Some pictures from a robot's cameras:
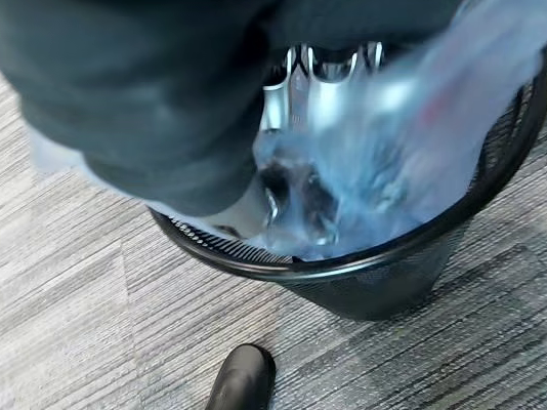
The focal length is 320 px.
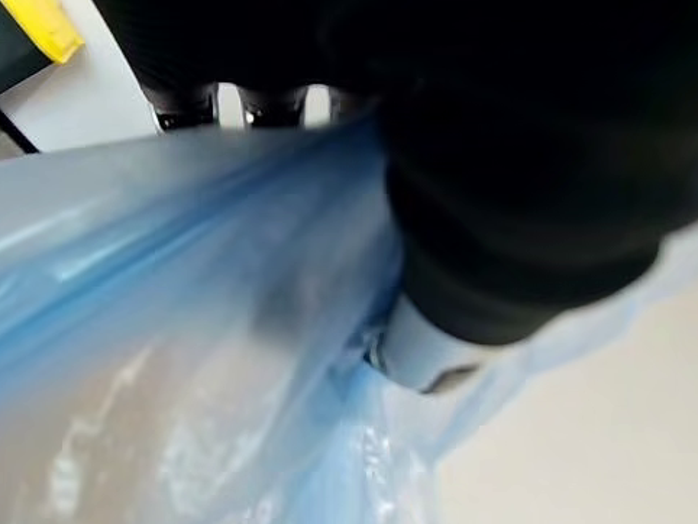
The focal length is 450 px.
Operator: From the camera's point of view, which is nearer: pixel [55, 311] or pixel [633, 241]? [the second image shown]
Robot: pixel [633, 241]
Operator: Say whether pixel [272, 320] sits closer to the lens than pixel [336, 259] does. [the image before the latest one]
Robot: No
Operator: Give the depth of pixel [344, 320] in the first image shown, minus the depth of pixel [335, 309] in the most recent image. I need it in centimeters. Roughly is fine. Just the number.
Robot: 26
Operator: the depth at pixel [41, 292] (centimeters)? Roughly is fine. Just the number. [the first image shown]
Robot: 55
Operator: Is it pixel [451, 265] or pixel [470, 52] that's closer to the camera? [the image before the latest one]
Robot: pixel [470, 52]
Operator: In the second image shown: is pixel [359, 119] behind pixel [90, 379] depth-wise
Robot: No
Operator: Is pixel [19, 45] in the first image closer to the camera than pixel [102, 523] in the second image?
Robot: Yes
